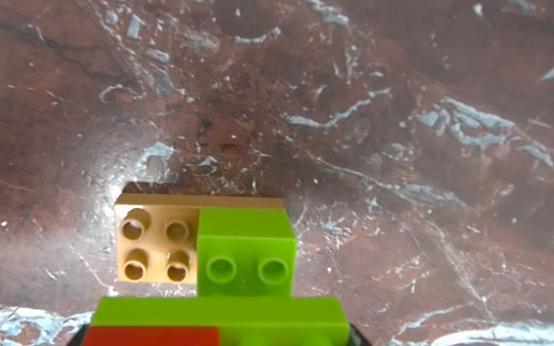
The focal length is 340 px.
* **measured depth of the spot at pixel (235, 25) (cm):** 12
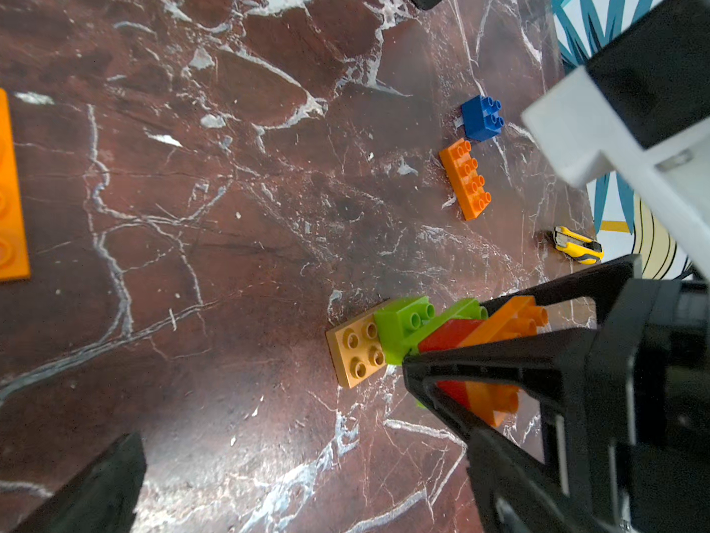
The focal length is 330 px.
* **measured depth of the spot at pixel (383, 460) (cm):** 22
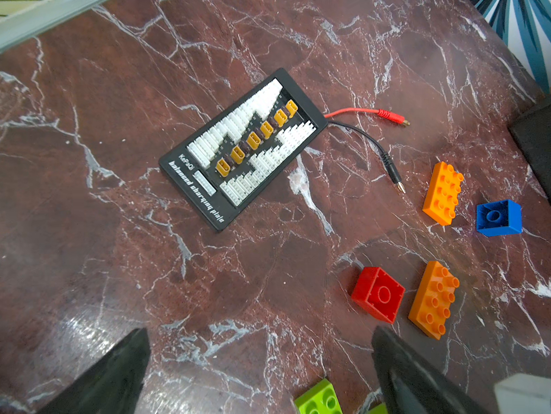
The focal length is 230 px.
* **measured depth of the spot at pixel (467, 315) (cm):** 27
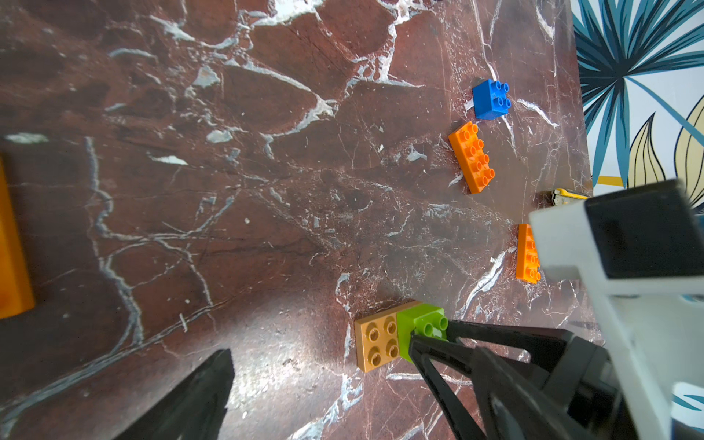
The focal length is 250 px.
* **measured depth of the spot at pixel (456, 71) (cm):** 27
